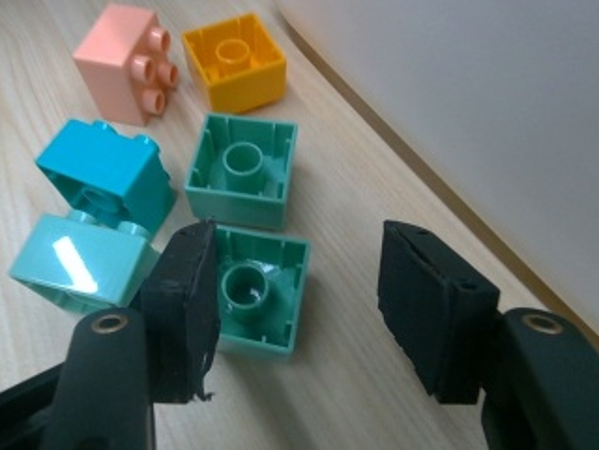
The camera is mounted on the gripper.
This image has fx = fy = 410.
Question: Distance from camera: which is greater, point 446,175 or point 470,36?
1) point 446,175 2) point 470,36
Answer: 1

Question: Distance from camera: which is greater, point 19,96 or point 40,405?
1) point 40,405 2) point 19,96
Answer: 2

Question: Distance from camera: which is greater, point 90,32 or point 302,42?
1) point 90,32 2) point 302,42
Answer: 2

